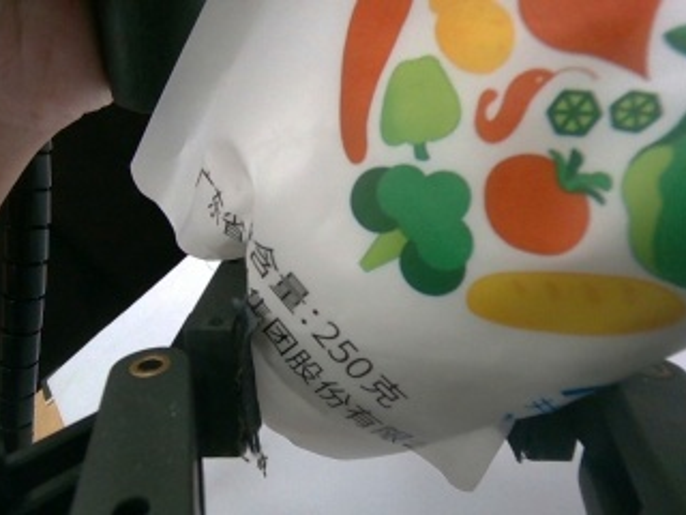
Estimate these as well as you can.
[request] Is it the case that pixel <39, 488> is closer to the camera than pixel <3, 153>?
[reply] yes
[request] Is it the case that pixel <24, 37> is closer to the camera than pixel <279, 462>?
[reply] yes
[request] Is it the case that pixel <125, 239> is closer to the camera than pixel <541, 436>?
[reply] no
